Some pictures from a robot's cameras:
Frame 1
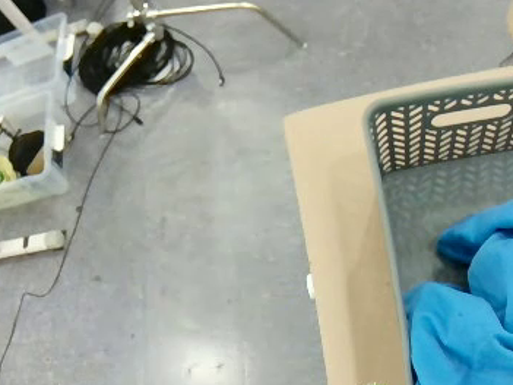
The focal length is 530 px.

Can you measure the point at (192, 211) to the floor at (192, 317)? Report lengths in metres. 0.32 metres
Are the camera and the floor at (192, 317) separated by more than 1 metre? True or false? true
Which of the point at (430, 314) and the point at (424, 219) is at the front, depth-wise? the point at (430, 314)
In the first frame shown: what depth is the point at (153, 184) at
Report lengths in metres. 1.66 metres
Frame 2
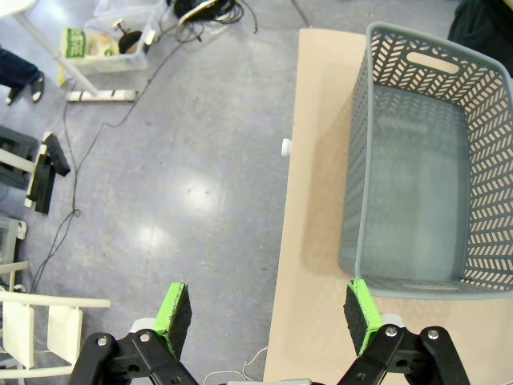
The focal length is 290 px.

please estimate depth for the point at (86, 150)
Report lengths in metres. 1.39 metres
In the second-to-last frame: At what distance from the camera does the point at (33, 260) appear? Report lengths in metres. 1.66 metres
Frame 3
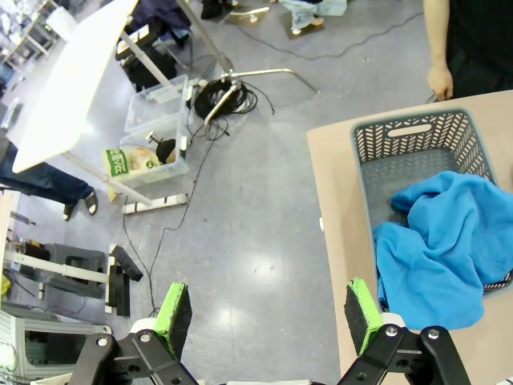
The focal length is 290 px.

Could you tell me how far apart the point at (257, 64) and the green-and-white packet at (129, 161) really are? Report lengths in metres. 1.12 metres
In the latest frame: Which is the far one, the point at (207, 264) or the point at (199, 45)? the point at (199, 45)
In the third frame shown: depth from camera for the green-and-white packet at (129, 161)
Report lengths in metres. 1.82 metres
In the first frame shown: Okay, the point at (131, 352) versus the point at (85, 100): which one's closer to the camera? the point at (131, 352)
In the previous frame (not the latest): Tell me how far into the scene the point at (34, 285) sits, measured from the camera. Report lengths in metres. 1.26 metres
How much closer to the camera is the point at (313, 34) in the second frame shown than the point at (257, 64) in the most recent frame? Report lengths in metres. 1.51 metres
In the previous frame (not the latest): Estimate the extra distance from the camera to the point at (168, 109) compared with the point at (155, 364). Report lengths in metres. 1.31 metres
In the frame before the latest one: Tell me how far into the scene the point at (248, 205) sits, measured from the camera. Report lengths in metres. 1.26 metres
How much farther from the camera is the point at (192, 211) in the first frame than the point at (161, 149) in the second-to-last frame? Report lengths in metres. 0.25 metres
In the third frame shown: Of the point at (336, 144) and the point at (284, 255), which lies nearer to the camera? the point at (336, 144)
